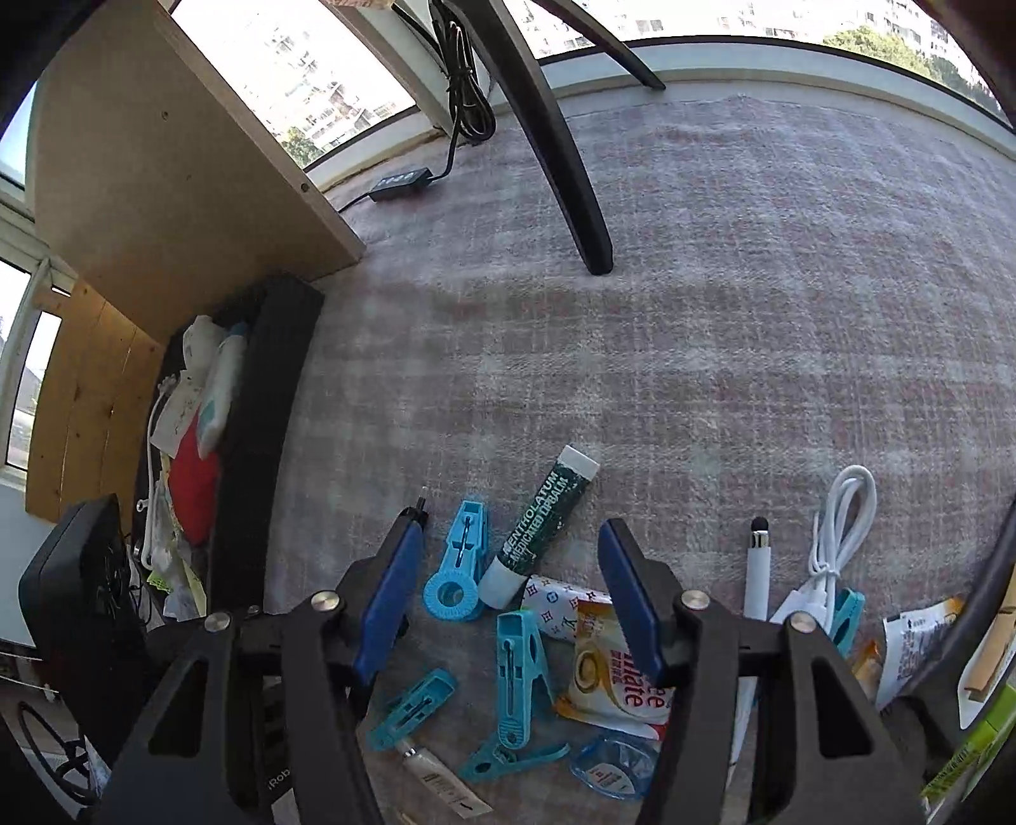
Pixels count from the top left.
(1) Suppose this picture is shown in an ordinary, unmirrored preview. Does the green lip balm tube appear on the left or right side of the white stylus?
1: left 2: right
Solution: 1
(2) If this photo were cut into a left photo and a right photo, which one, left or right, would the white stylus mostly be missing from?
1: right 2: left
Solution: 2
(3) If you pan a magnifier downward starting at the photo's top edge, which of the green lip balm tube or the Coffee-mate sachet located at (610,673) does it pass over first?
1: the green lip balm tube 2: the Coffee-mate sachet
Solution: 1
